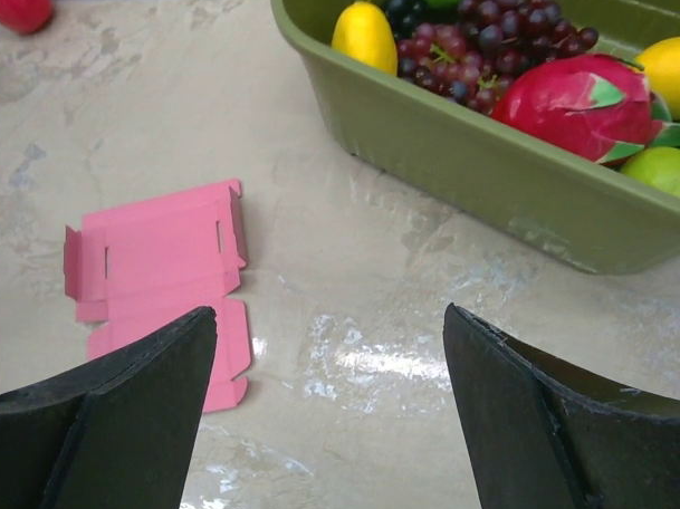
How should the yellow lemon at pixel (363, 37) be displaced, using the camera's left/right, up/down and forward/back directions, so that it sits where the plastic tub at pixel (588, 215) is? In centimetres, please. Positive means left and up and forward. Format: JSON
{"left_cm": -14.7, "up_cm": -14.9, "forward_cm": -5.9}

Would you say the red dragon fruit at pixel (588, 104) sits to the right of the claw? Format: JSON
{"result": true}

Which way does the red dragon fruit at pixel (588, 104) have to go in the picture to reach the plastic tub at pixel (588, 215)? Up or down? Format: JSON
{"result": "down"}

